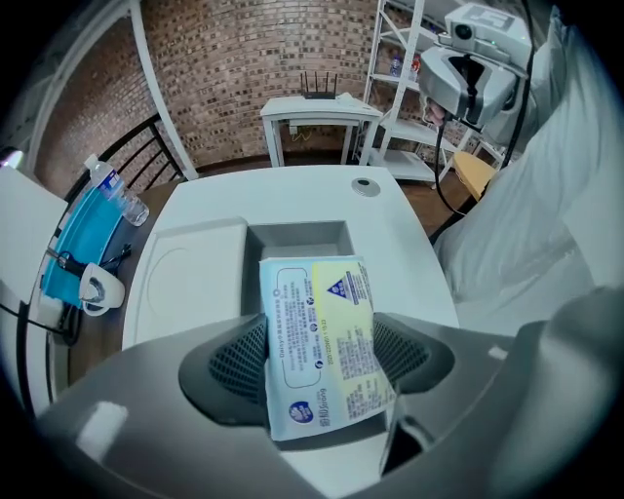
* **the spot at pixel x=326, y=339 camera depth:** 3.5 inches
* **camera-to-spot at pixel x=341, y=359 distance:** 2.9 inches
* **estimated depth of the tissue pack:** 3.4 inches
